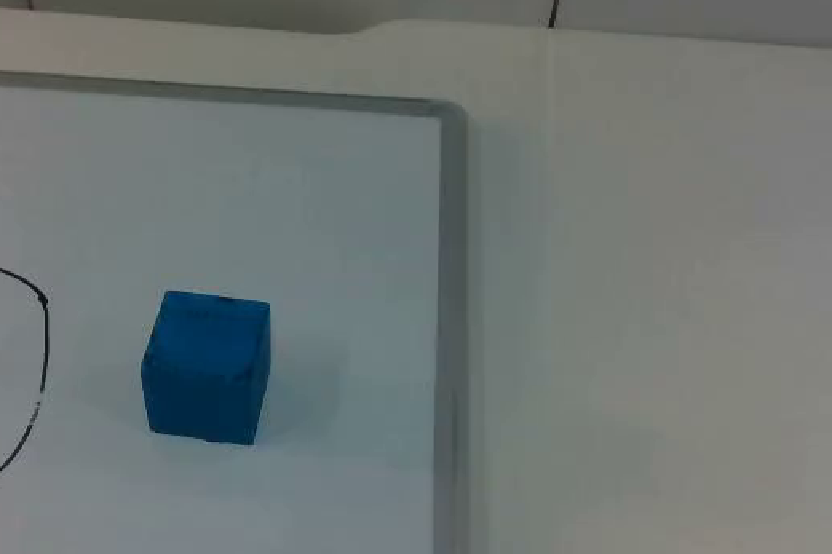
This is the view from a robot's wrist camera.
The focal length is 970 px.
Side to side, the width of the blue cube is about 57 mm.
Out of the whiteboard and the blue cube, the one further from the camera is the whiteboard.
